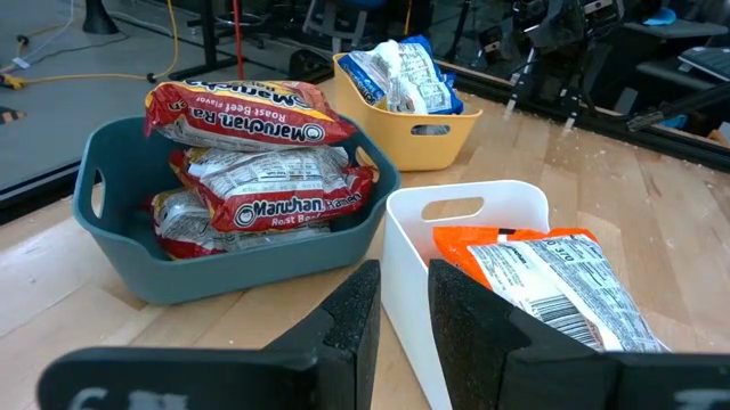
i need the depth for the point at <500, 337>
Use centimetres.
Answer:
6.2
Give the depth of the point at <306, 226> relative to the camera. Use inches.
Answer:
10.3
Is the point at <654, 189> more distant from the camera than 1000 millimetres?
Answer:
No
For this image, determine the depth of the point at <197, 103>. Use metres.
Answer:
0.225
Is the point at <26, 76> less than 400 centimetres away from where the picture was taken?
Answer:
Yes
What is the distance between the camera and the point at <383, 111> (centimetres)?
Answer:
35.9
